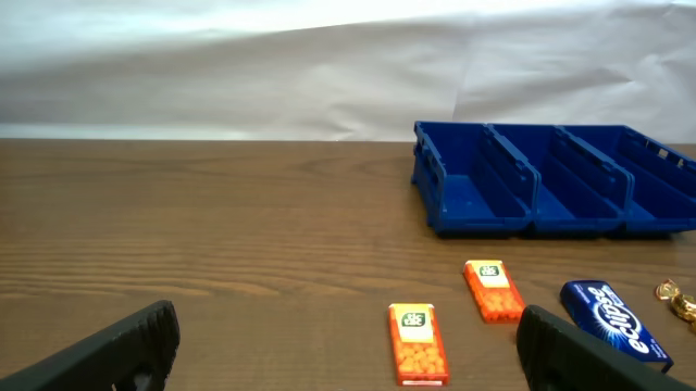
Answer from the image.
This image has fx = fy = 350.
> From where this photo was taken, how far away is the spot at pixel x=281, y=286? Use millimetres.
It's 332 mm away.
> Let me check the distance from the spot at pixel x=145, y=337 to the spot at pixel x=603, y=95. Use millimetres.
Close to 735 mm.
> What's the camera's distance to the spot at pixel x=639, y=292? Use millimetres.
Close to 332 mm.
